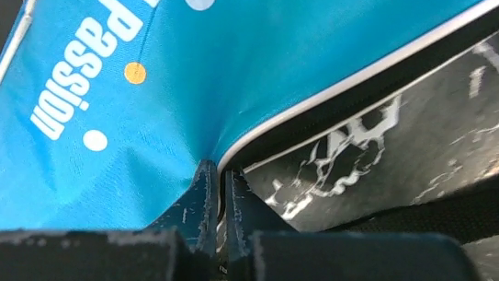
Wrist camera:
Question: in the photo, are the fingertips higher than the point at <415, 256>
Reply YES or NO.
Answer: YES

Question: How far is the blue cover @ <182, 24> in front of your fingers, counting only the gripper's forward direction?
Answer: ~0.044 metres

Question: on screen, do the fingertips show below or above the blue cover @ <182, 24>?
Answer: below

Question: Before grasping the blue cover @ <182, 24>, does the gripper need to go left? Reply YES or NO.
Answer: YES

